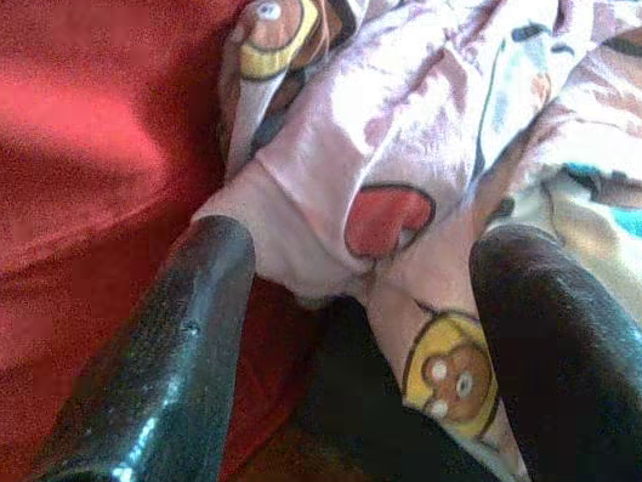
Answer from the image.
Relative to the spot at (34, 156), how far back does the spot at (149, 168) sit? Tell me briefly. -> Roughly 0.061 m.
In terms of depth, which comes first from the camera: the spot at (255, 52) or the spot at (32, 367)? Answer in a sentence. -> The closer one is the spot at (255, 52).
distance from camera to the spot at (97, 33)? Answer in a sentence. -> It's about 0.179 m away.
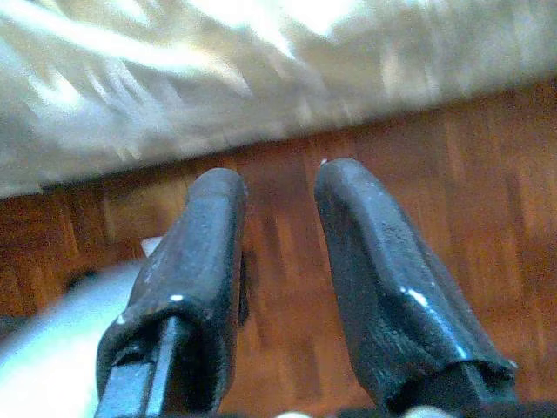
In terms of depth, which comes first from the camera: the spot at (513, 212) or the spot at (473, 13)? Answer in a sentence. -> The closer one is the spot at (473, 13).
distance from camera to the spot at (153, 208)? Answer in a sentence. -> It's about 0.683 m away.
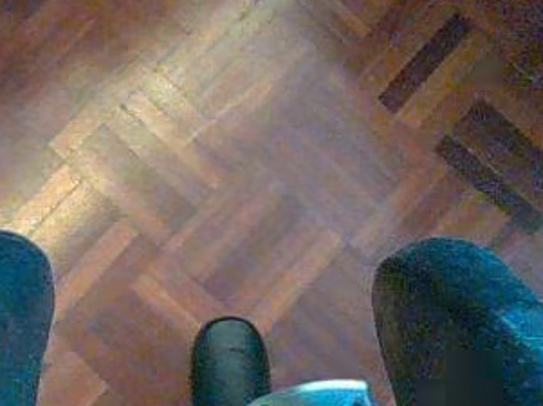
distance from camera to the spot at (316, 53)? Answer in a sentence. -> It's about 0.714 m away.
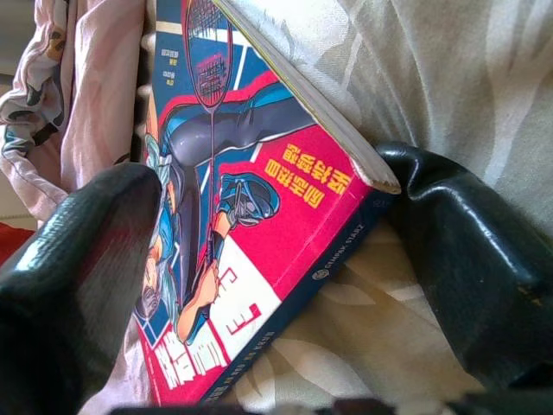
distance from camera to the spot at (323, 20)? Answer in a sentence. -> It's about 0.105 m away.
